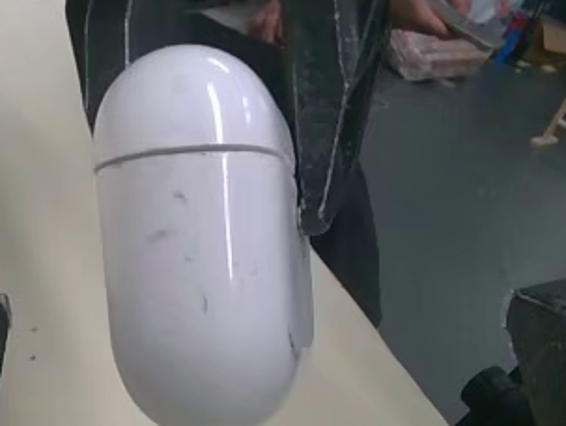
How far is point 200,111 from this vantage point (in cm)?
8.2

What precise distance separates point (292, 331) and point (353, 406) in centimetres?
18.4

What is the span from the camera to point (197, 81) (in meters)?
0.083

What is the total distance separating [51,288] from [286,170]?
0.182 metres

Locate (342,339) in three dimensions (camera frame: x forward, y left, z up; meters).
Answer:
(0.289, -0.023, -0.049)

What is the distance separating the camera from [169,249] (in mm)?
79

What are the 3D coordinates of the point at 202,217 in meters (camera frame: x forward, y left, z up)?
(0.079, 0.009, -0.001)

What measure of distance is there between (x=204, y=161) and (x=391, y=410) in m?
0.204

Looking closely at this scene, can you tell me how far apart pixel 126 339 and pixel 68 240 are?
20.6cm

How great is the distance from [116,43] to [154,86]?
42 millimetres

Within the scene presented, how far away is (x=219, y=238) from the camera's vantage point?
0.079 m

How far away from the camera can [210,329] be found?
3.04 inches

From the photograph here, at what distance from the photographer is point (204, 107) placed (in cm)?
8.2

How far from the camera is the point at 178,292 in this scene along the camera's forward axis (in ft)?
0.255

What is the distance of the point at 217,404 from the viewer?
3.09 inches

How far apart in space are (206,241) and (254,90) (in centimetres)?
2.1

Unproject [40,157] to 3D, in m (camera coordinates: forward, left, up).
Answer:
(0.320, 0.107, 0.024)

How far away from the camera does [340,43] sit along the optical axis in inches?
4.15
